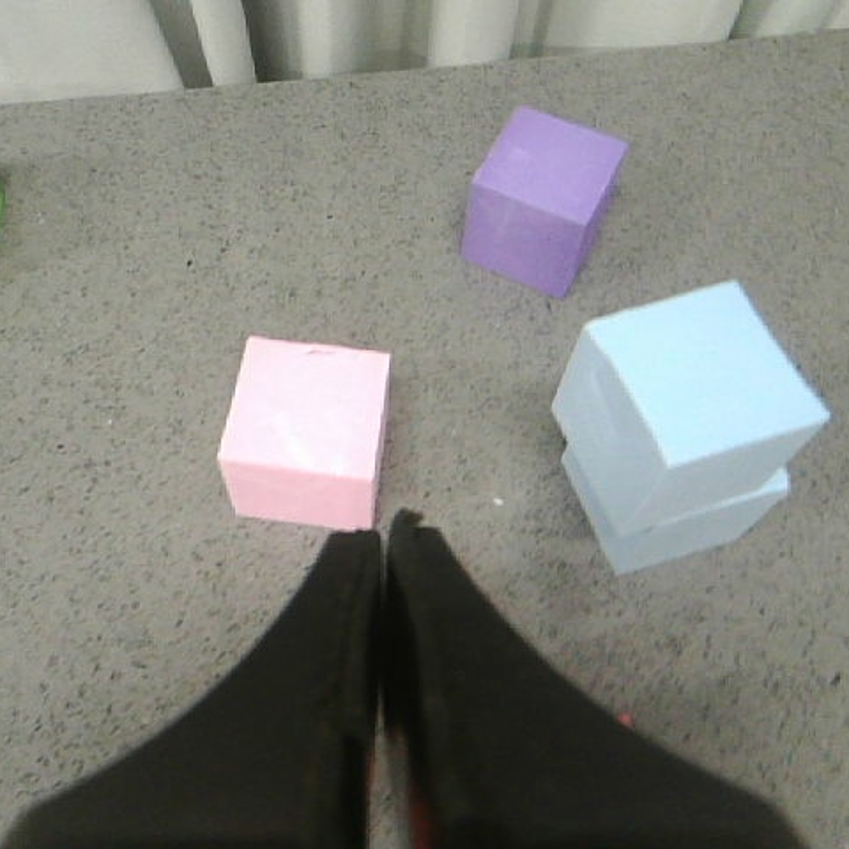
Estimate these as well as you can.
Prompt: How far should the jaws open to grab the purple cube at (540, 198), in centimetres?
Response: 6.3 cm

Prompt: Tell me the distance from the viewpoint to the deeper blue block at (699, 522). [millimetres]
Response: 343 mm

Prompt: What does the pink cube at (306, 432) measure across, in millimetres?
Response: 63 mm

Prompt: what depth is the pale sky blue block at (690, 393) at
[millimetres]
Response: 282 mm

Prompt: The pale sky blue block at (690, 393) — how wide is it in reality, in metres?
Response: 0.081 m

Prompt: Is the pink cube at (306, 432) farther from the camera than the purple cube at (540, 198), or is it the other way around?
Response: The purple cube

